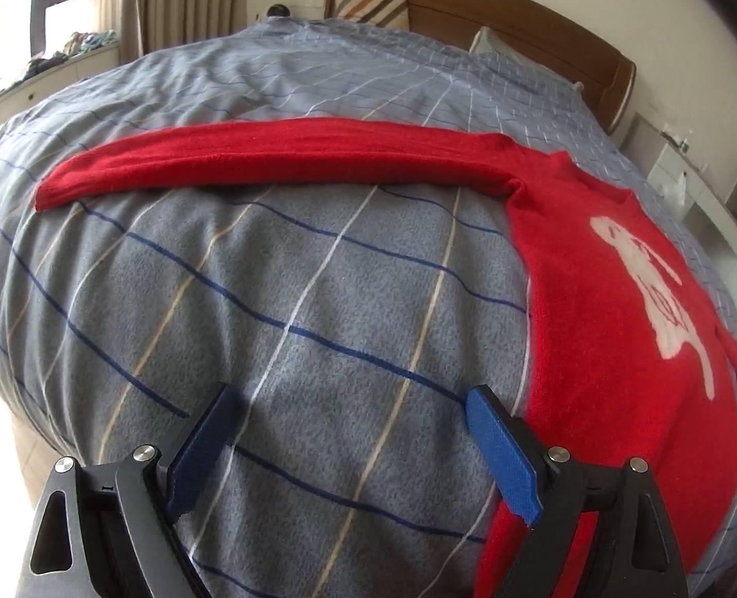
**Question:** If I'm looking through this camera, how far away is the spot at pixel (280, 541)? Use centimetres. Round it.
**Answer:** 8 centimeters, roughly.

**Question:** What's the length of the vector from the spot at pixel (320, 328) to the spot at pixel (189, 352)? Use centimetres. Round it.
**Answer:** approx 5 centimeters

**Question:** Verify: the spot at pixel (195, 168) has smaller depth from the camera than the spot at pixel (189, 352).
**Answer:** no

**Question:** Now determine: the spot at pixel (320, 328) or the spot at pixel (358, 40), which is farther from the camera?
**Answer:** The spot at pixel (358, 40) is deeper.

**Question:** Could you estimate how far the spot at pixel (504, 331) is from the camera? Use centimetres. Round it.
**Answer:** About 13 centimeters.

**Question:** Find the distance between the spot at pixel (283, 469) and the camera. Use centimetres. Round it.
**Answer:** Around 9 centimeters.

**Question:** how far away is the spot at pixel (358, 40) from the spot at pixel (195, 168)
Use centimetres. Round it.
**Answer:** Around 108 centimeters.

